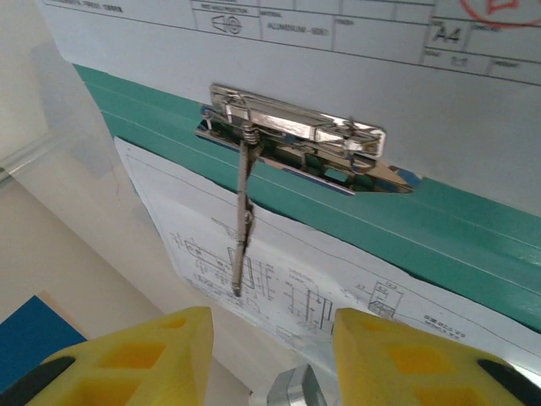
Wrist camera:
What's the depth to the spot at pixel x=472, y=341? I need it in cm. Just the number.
15.0
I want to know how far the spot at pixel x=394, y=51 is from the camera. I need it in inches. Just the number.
3.5
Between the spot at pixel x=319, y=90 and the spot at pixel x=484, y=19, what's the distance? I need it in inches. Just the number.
1.9
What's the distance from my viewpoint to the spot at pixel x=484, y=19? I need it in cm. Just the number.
7.3
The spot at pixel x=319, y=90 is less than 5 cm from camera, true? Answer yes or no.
no
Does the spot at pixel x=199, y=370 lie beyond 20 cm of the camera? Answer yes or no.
no
